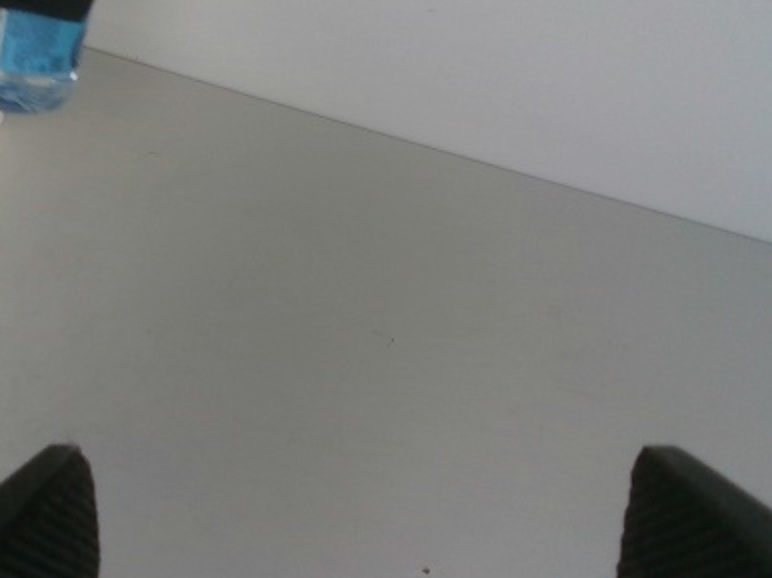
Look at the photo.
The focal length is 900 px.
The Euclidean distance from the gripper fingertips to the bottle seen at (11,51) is 34.3 cm.
